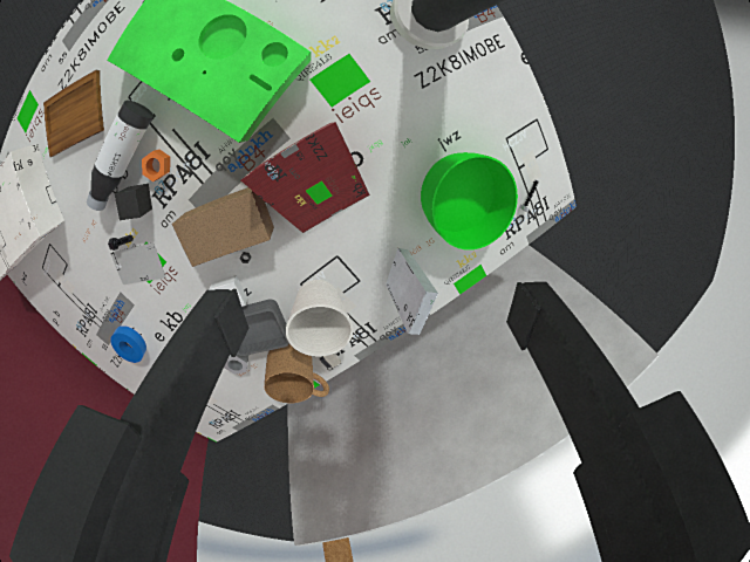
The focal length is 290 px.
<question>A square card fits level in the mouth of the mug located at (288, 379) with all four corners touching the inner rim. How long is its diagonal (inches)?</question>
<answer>2.9</answer>
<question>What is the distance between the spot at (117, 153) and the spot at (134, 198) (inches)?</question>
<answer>2.3</answer>
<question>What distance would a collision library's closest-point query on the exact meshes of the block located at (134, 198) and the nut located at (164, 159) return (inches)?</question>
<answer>0.5</answer>
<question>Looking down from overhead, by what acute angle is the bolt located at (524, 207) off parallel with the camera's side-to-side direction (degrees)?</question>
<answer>69</answer>
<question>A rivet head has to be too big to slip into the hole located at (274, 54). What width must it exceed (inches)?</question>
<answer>1.0</answer>
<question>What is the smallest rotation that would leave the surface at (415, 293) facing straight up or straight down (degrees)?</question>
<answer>90</answer>
